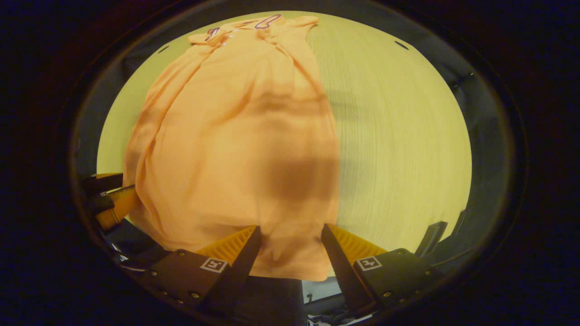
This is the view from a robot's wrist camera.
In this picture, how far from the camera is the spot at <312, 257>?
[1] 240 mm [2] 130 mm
[2]
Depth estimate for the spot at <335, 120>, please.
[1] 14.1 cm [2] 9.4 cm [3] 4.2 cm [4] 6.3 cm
[1]
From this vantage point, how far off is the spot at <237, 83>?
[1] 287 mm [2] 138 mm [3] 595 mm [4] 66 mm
[2]
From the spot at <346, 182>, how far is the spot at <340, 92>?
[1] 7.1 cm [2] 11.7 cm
[2]
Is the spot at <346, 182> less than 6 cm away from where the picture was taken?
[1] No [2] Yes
[1]
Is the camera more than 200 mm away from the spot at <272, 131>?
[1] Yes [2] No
[2]
